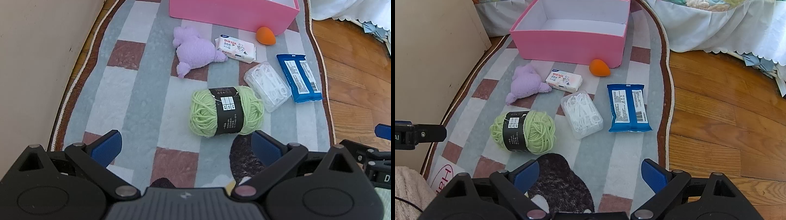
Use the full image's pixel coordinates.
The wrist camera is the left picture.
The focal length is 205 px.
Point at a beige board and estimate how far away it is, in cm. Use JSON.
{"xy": [27, 25], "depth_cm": 21.2}
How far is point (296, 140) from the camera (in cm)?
34.9
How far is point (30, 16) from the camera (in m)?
0.214
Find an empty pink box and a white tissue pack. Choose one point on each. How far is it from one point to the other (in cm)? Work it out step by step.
Empty pink box: pixel (225, 1), depth ≈ 38.4 cm
White tissue pack: pixel (235, 49), depth ≈ 40.7 cm
Offset across the image ≈ 9.8 cm
Depth offset = 40.7 - 38.4 = 2.3 cm
Total distance = sqrt(offset across the image^2 + depth offset^2) = sqrt(9.8^2 + 2.3^2) = 10.1 cm
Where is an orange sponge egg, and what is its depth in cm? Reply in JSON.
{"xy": [265, 35], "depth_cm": 42.5}
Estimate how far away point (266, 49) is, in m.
0.445
